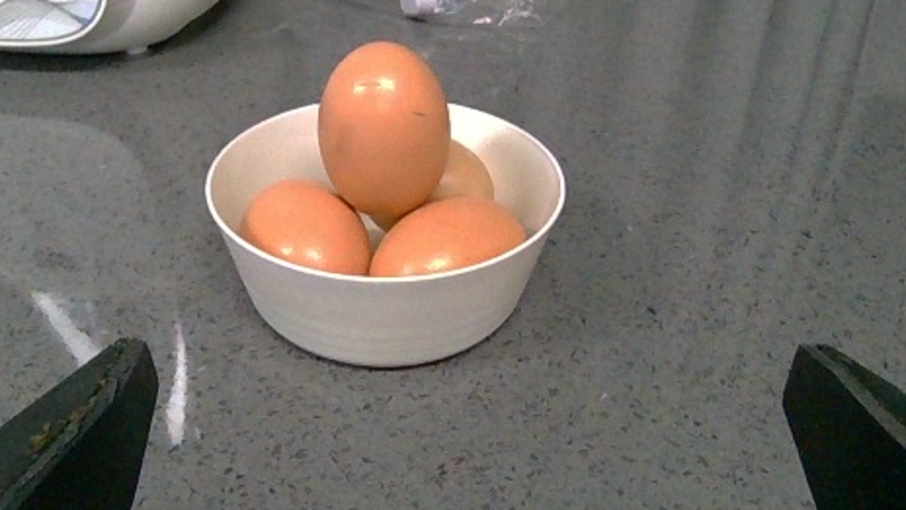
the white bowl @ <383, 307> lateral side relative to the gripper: left
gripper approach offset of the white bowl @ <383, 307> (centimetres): 10
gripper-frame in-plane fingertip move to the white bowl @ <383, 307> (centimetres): left: 1 / down: 7
